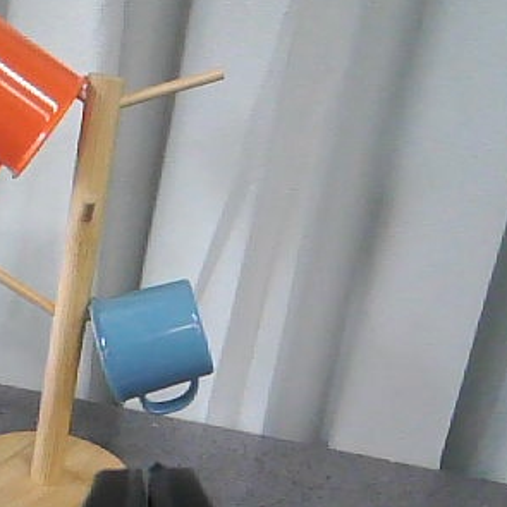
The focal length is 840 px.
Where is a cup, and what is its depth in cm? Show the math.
Pixel: (150, 335)
Edges: (102, 363), (205, 337)
Size in pixels = √((205 − 102)² + (363 − 337)²) = 106 px
Real size ≈ 6.8 cm
Distance = focal length × real size / size in pixels = 840 × 6.8 / 106 = 53.9 cm
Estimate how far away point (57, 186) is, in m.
0.66
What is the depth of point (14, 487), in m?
0.58
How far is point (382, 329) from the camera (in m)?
0.69
